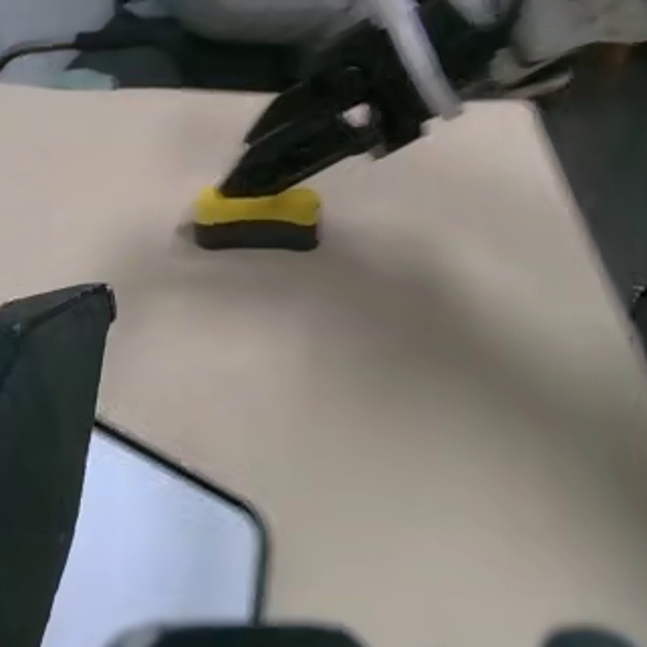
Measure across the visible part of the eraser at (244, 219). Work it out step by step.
Actual size: about 6.7 cm
Edges: (192, 219), (319, 219)
Size in pixels = 319 - 192 = 127 px
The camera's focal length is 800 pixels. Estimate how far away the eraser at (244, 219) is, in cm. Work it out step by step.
Distance = focal length * actual size / size in pixels = 800 * 6.7 / 127 = 42.2 cm
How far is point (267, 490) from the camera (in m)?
0.286
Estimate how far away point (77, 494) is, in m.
0.090
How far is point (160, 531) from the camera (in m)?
0.241
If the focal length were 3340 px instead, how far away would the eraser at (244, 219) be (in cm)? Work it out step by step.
Distance = focal length * actual size / size in pixels = 3340 * 6.7 / 127 = 176.2 cm
